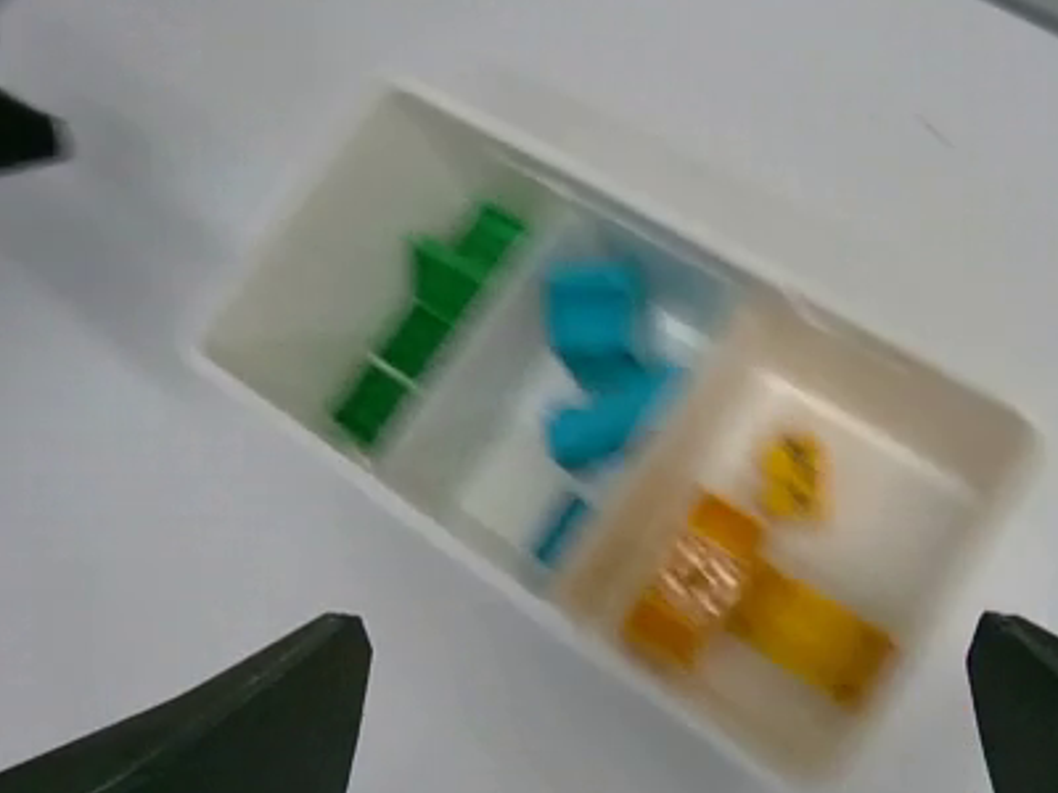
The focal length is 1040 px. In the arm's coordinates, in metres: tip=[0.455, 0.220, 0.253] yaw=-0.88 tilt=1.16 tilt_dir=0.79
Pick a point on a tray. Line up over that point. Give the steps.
Tray: at (715, 268)
Spot straight below the gripper: (831, 734)
Offset right in the image ≈ -0.027 m
Offset up in the image ≈ 0.161 m
Image right, in the arm's axes = (cos(yaw), sin(yaw)) = (cos(-0.88), sin(-0.88)) = (0.637, -0.771)
Image up, in the arm's axes = (-sin(yaw), cos(yaw)) = (0.771, 0.637)
Move = offset right * image right + offset up * image up = -0.027 * (0.637, -0.771) + 0.161 * (0.771, 0.637) = (0.107, 0.123) m
New position = tip + move = (0.455, 0.220) + (0.107, 0.123) = (0.562, 0.343) m
Distance to move = sqrt(0.107^2 + 0.123^2) = 0.163 m
Lined up already (within 0.02 m)? 0.163 >= 0.02, so no
